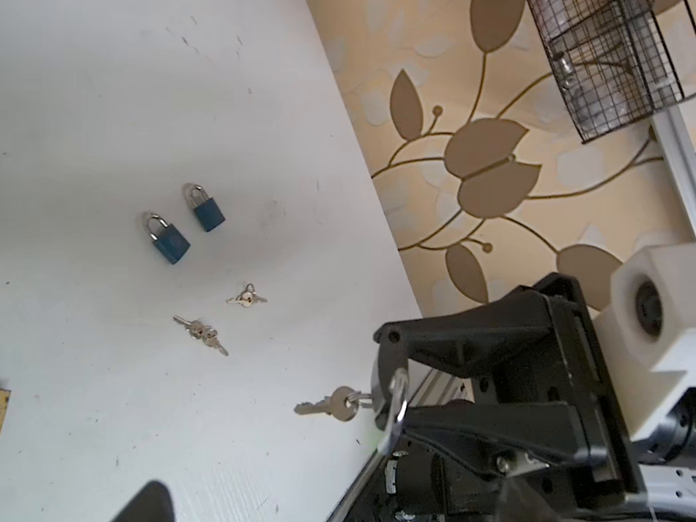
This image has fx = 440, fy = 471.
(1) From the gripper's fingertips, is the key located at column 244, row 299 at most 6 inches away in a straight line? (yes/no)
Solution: no
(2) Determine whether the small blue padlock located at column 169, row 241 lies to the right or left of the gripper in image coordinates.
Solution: left
